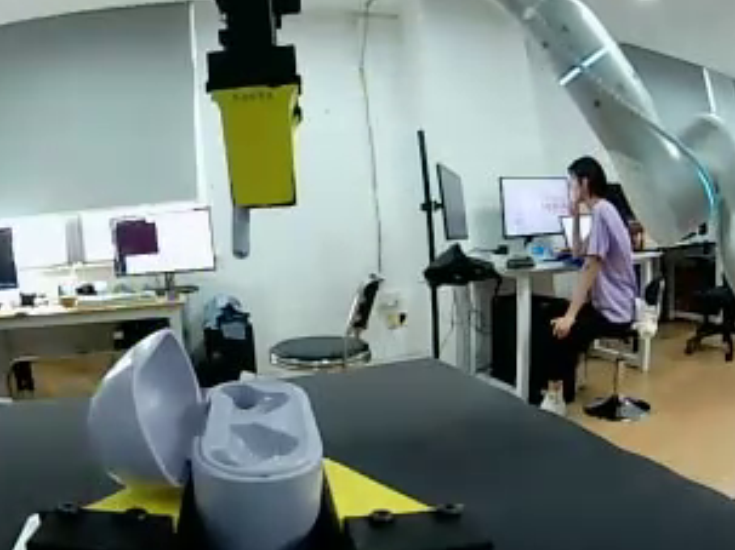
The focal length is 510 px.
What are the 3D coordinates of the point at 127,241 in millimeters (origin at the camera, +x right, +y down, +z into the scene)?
(-1191, -172, 2348)

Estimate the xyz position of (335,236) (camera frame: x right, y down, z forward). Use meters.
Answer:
(-0.182, -0.225, 2.971)

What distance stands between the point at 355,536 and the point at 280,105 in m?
0.117

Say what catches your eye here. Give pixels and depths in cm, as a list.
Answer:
- case [246,502]: 8.2 cm

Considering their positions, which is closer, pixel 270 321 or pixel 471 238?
pixel 270 321

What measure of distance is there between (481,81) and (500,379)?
183.0cm

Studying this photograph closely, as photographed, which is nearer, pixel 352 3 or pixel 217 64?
pixel 217 64

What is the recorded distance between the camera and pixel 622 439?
6.227ft

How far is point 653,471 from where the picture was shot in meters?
0.352

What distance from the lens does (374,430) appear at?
0.515 meters

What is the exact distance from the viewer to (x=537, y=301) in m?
2.511

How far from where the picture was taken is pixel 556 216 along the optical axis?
9.393 feet

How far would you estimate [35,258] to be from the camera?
2.438 meters

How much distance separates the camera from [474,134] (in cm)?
309.0

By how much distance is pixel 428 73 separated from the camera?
2.978 metres

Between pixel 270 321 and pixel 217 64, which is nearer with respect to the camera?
pixel 217 64

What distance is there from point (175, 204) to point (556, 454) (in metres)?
2.634

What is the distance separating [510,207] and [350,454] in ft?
8.383
